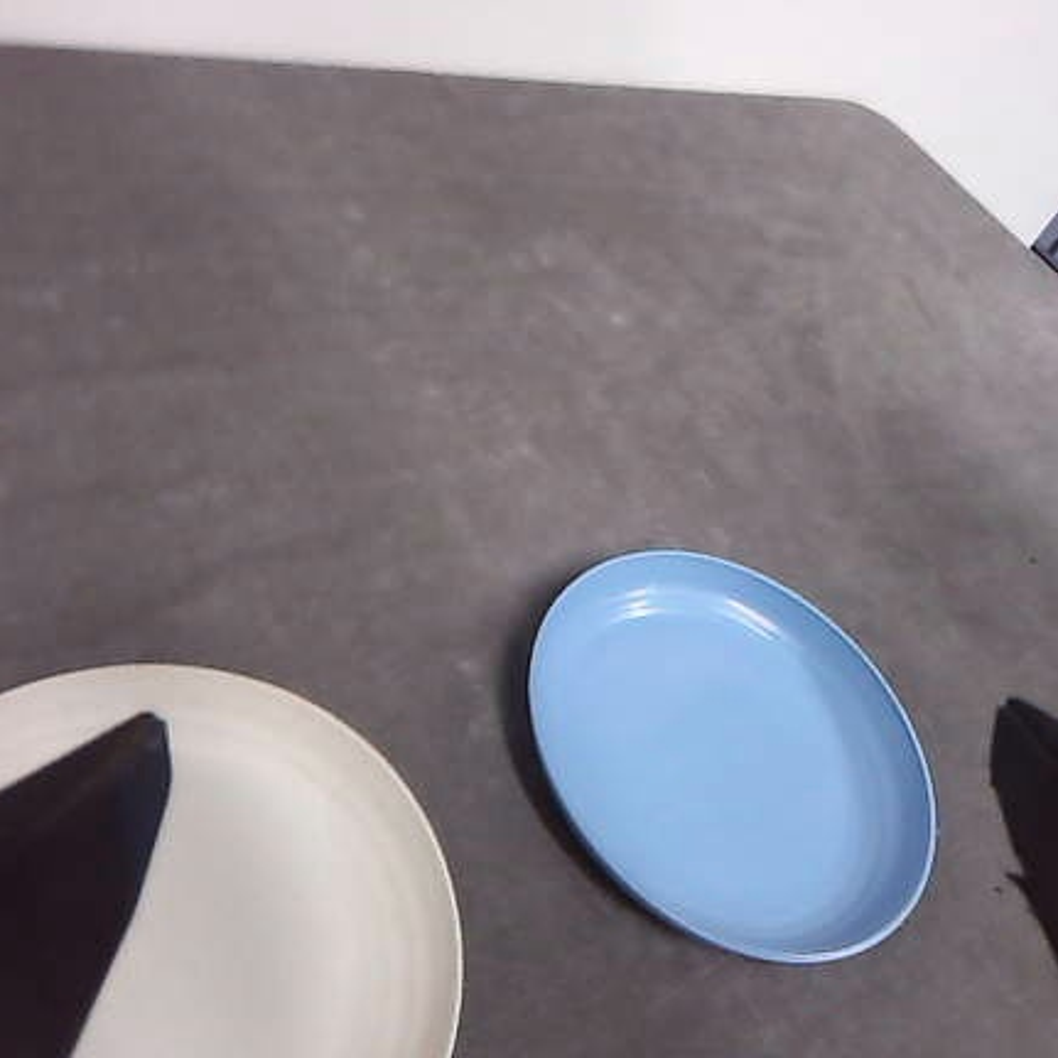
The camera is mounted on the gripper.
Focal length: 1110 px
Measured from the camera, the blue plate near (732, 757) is 512 millimeters away.
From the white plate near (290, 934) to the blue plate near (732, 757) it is 212 millimeters.
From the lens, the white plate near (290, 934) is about 389 millimeters away.
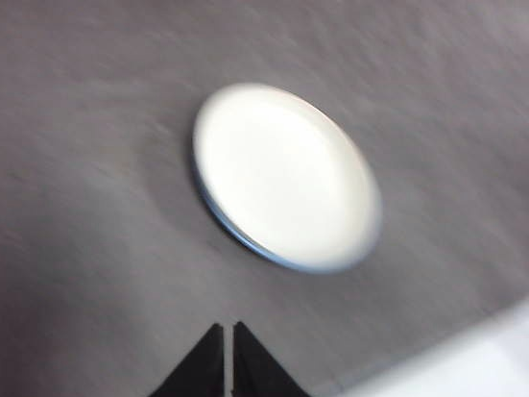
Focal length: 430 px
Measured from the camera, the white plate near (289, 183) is 478 millimeters away.
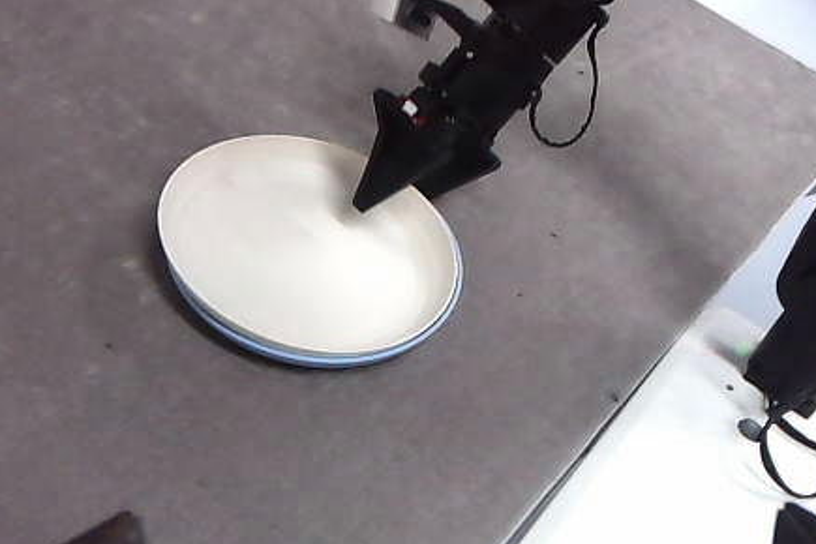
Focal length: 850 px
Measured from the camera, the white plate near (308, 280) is 583 millimeters away.
